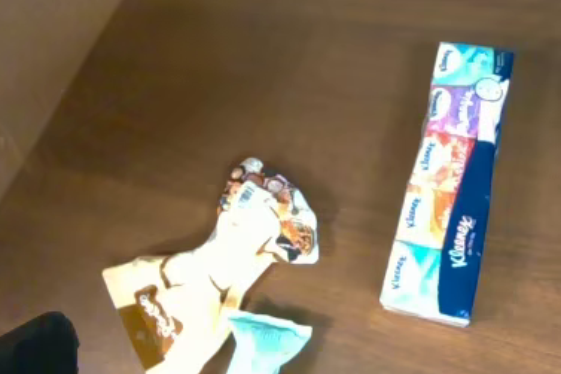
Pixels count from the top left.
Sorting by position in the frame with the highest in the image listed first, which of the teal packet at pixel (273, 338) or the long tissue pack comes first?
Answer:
The long tissue pack
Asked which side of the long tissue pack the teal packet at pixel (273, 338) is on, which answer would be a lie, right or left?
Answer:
Right
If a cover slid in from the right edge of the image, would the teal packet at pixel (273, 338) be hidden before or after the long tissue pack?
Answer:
After
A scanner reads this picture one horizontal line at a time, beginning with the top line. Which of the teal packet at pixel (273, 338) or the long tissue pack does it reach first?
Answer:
The long tissue pack
